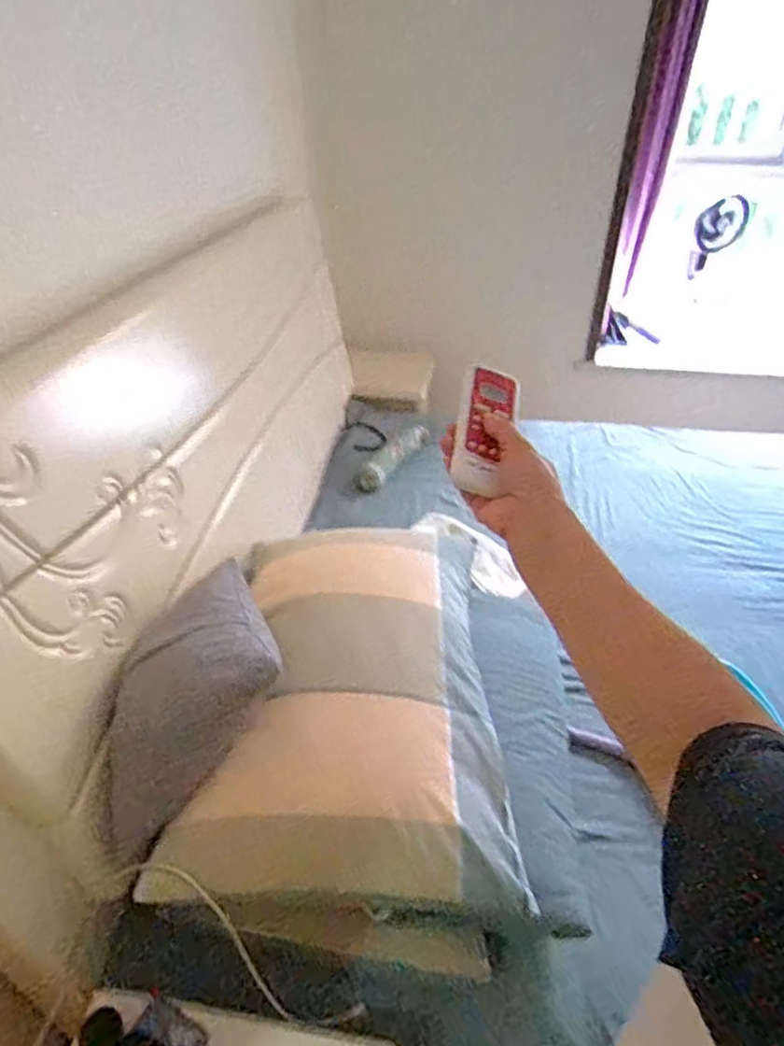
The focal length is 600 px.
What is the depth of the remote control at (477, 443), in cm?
53.6
